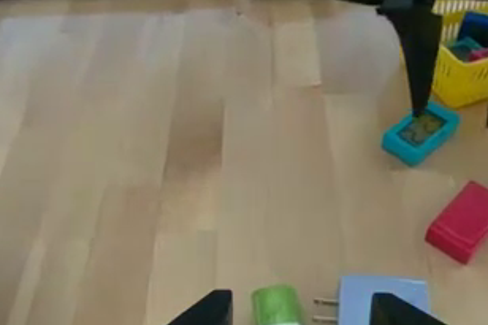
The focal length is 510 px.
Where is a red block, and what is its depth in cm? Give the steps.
Position in the image: (474, 213)
Edge pixels: (449, 205), (486, 237)
Size in the image = √((486 - 449)² + (237 - 205)²) = 49 px
Real size ≈ 3.4 cm
Depth = focal length · real size / size in the image = 510 · 3.4 / 49 = 35.4 cm
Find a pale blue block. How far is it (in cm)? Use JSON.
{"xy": [358, 284], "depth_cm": 32.5}
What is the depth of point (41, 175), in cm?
43.2
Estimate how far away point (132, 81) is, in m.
0.507
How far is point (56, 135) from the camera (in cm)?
46.3
